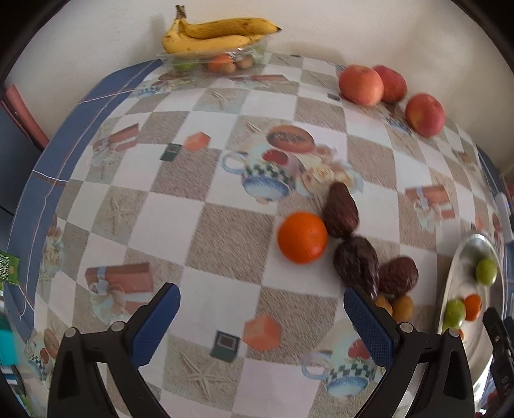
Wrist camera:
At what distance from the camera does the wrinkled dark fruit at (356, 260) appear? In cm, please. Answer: It's 12.7 cm away.
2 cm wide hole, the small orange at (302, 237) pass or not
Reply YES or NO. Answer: NO.
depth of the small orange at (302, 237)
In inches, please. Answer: It's roughly 5.3 in from the lens.
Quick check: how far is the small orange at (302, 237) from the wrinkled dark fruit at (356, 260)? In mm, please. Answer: Roughly 43 mm.
